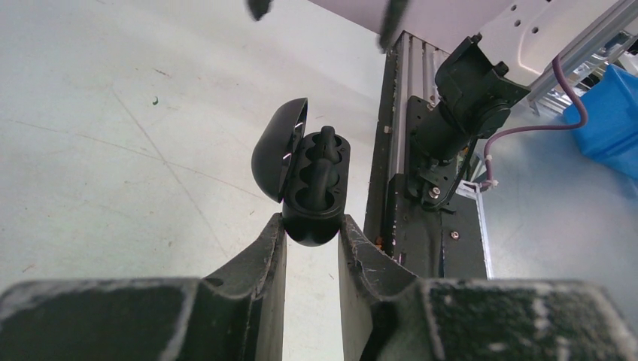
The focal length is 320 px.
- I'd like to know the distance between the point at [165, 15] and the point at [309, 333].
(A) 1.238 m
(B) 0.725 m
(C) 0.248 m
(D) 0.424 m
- D
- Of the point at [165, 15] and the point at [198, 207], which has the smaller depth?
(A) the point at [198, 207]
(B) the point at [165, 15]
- A
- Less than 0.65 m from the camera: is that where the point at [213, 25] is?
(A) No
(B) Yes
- B
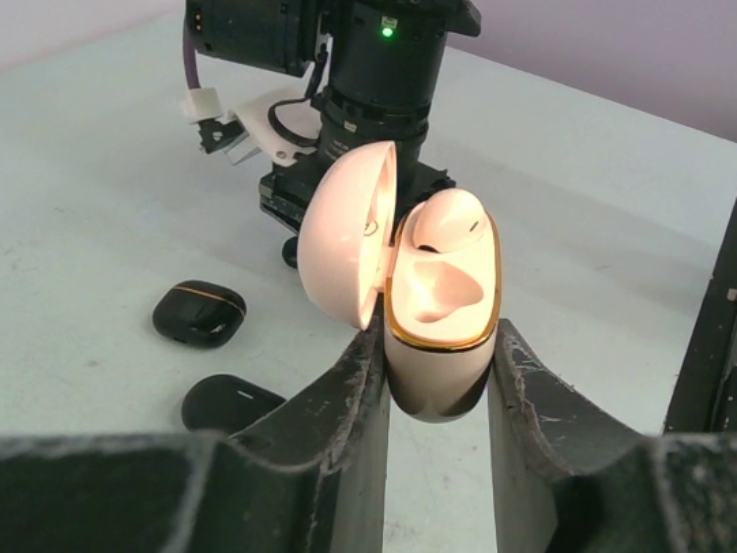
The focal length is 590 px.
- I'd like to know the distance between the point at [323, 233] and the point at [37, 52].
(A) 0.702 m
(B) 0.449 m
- A
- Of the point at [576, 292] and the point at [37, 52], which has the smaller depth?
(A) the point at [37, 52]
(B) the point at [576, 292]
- B
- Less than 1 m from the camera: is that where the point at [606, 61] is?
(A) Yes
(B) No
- A
